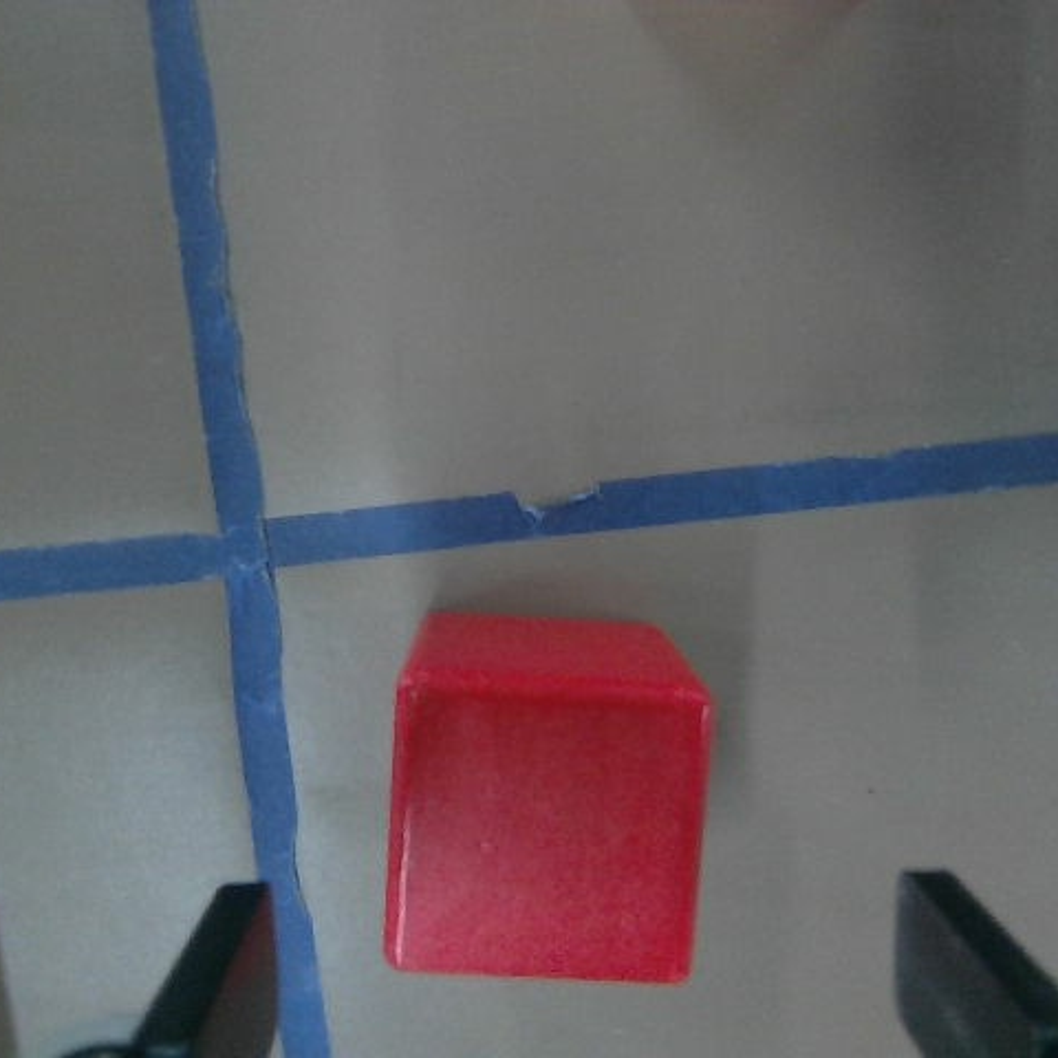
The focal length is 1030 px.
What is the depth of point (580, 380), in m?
0.20
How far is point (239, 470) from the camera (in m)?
0.20
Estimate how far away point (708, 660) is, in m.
0.21
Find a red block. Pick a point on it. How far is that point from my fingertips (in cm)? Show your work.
Where the fingertips would meet: at (578, 898), depth ≈ 16.0 cm
Red block: at (549, 781), depth ≈ 15.9 cm
Forward = object depth - fingertip depth = 15.9 - 16.0 = -0.1 cm
Right of the fingertips ≈ -0.4 cm
Down from the fingertips ≈ -1.8 cm
Distance = sqrt(forward^2 + right^2 + down^2) = sqrt((-0.1)^2 + (-0.4)^2 + (-1.8)^2) = 1.8 cm
